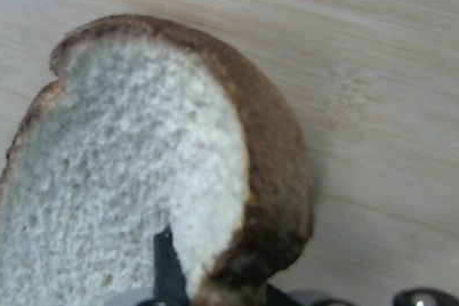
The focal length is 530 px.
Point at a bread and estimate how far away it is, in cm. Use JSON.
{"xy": [158, 128], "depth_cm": 14.4}
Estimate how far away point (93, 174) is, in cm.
15.5
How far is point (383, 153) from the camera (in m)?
0.148
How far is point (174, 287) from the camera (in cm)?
12.5
